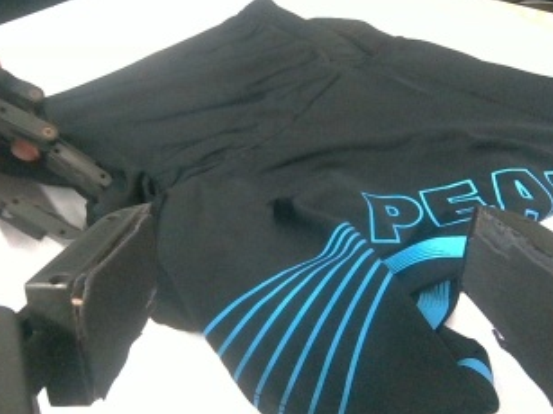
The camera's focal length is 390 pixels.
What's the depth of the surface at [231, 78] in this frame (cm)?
I'd say 31.8 cm.
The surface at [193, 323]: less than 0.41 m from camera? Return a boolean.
True
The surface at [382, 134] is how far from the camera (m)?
I'd say 0.245 m.
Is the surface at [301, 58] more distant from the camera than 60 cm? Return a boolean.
False
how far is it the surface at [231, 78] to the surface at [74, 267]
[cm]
They're about 27.8 cm apart.
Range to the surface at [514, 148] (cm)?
I'd say 22.3 cm.
